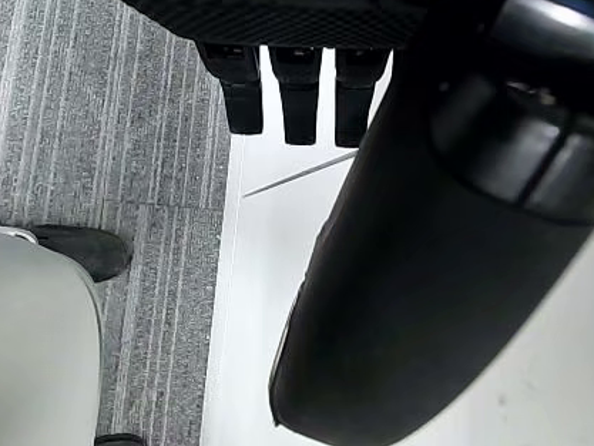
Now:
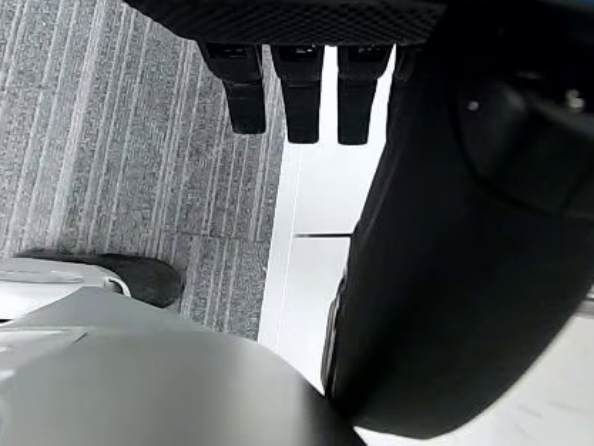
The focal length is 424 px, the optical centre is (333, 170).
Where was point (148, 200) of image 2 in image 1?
[88, 168]
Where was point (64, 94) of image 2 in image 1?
out of view
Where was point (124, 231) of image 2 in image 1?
[63, 201]
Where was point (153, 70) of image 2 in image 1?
[87, 33]
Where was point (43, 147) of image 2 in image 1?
out of view
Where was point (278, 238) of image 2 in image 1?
[231, 204]
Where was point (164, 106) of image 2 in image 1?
[101, 70]
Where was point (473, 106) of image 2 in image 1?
on the gripper
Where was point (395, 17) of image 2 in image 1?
on the gripper
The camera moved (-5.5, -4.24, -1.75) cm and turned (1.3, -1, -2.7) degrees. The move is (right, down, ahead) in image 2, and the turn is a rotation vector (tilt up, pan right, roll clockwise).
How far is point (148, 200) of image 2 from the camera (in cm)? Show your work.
Match in image 1: (88, 168)
Lens distortion: small
Corrected for the turn = (88, 168) rotated by (-1.3, 1, 2.7) degrees = (98, 166)
Parallax in x = 98 − 148 = -50 px
Pixels from centre = 98 − 333 = -235 px
Depth = (focal length × move right − pixels from centre × move ahead) ÷ parallax = (424 × (-5.5) − (-235) × (-1.75)) ÷ (-50) = (-2332 − 411.25) ÷ (-50) = -2743.25 ÷ (-50) = 54.9 cm
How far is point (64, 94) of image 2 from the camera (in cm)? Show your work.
Match in image 1: out of view, so can't triangulate
Estimated depth ≈ 53.6 cm
